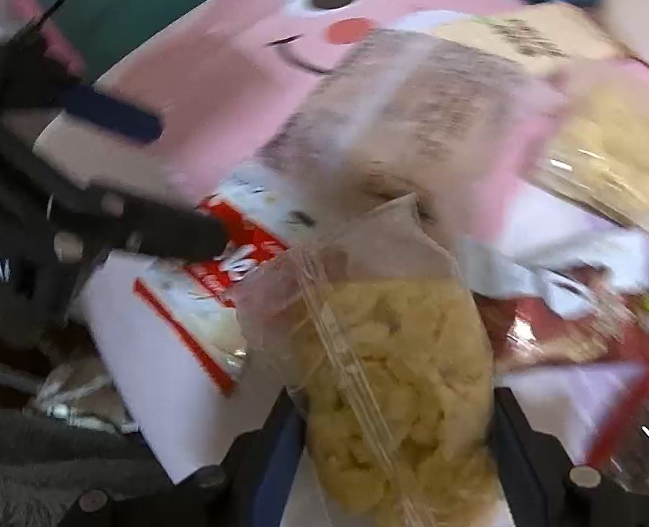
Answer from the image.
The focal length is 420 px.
Prompt: 6 cm: is the spot at pixel (612,228) farther than that from the camera?
Response: yes

Prompt: Of the spot at pixel (48,281) and the spot at pixel (296,506), which lies nearer to the camera? Tell me briefly.
Response: the spot at pixel (48,281)

Prompt: Please tell me whether the spot at pixel (172,157) or the spot at pixel (366,427) is farther from the camera. Tell me briefly.
Response: Looks like the spot at pixel (172,157).

Prompt: Where along the depth axis is the spot at pixel (444,514), counting from the camera, in cm? Tell me briefly.
Response: Close to 8.7 cm.

